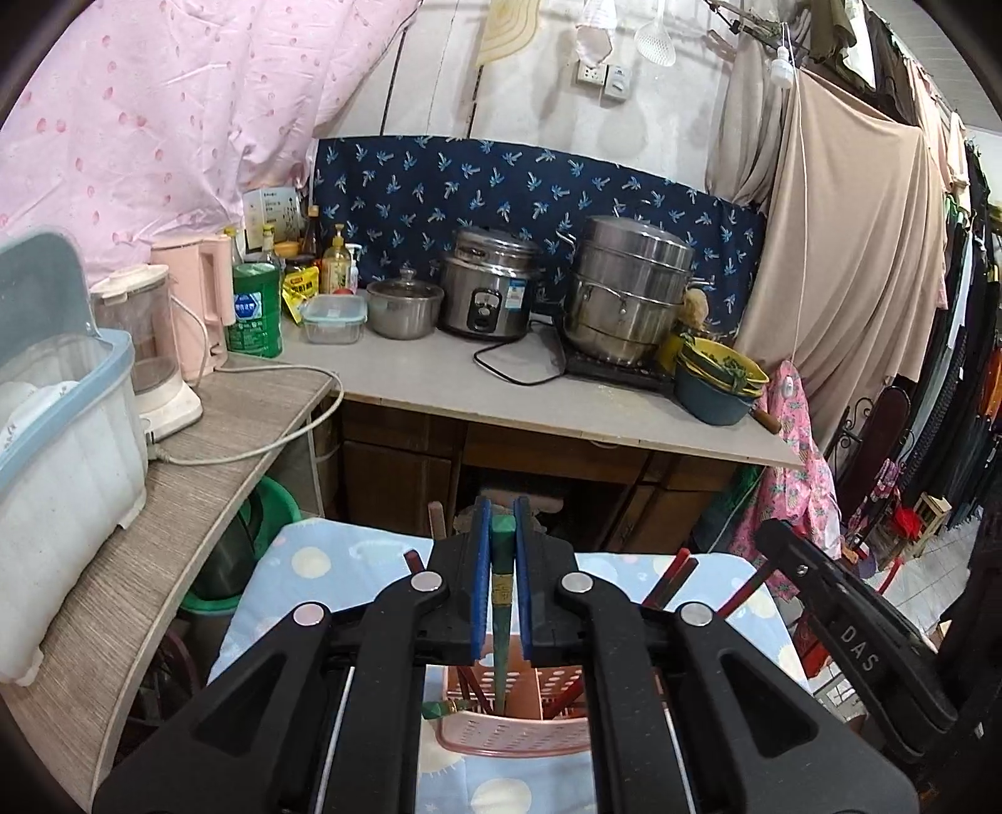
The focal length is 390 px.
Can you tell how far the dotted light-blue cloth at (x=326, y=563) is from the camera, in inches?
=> 15.1 inches
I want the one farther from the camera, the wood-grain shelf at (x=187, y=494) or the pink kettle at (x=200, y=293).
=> The pink kettle
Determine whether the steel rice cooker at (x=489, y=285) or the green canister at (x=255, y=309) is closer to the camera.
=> The green canister
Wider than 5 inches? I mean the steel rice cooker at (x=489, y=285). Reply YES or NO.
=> YES
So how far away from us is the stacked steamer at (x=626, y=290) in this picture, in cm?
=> 75.8 centimetres
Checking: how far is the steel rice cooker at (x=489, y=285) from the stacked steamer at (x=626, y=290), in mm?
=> 311 millimetres
